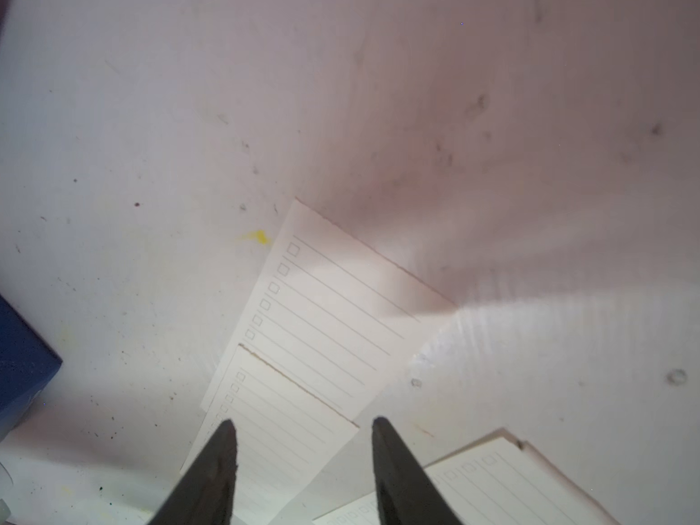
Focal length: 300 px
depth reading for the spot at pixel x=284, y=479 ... 18.3 centimetres.
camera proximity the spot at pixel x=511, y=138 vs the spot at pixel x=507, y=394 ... The spot at pixel x=511, y=138.
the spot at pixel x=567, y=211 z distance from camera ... 10.0 centimetres.
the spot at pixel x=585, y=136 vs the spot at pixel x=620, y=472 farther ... The spot at pixel x=620, y=472.
